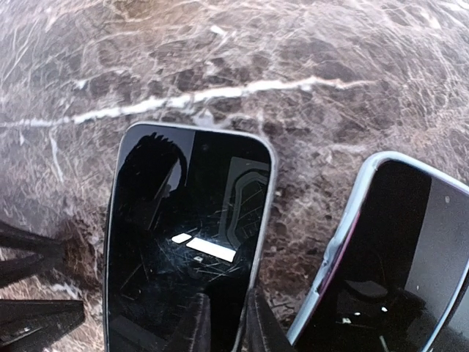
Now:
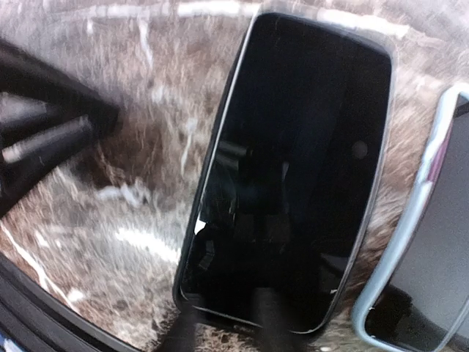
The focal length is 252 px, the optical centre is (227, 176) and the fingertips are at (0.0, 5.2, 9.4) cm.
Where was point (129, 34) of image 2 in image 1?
[46, 151]
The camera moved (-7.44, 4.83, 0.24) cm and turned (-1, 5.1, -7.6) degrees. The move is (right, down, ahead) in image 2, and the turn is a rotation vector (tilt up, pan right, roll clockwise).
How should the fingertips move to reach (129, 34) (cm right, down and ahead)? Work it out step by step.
In image 1: (46, 151)
Lens distortion: too large to triangulate
Estimated depth ≈ 12.8 cm
Right of the camera ≈ -6.0 cm
Down from the camera ≈ -8.6 cm
Offset = (right, down, depth) − fingertips = (-6.0, -8.6, 12.8) − (0.0, 5.2, 9.4) = (-6.0, -13.8, 3.4) cm
Is that point where the fingertips would close? no
